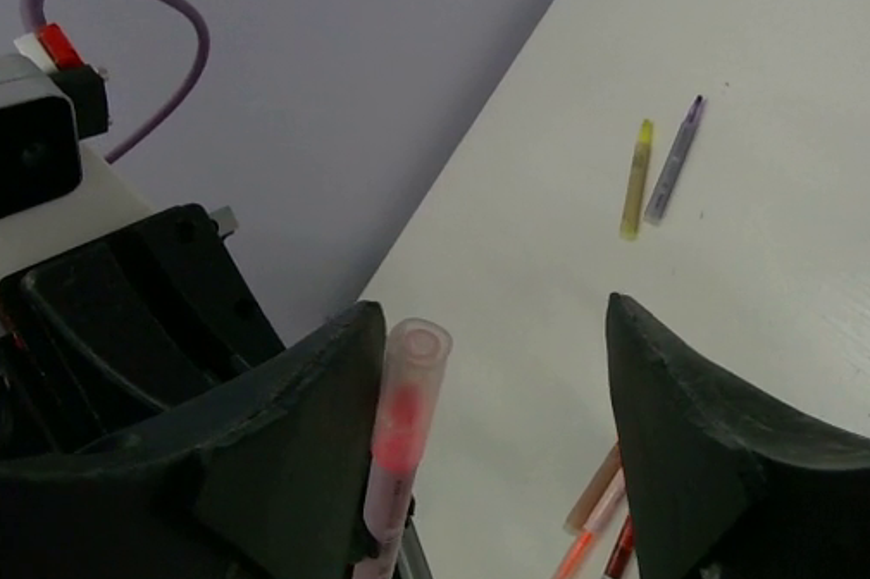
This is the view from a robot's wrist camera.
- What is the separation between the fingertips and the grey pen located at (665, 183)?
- About 364mm from the grey pen located at (665, 183).
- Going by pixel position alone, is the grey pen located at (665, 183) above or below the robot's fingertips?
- In the camera image, the grey pen located at (665, 183) is above the robot's fingertips.
